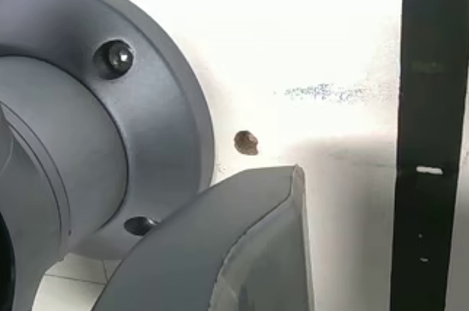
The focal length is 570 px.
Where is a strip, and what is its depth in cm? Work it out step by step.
Location: (433, 108)
Endpoints: (398, 104), (465, 110)
Size in pixels = sqrt((465 - 398)**2 + (110 - 104)**2) = 67 px
True size ~ 2.0 cm
Depth = focal length * true size / size in pixels = 570 * 2.0 / 67 = 17.0 cm
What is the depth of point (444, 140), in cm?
17.7
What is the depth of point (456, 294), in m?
0.203
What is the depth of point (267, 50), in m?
0.180
